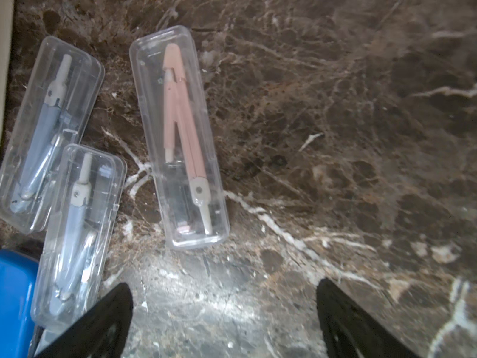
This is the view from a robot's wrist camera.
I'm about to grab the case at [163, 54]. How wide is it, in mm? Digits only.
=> 46
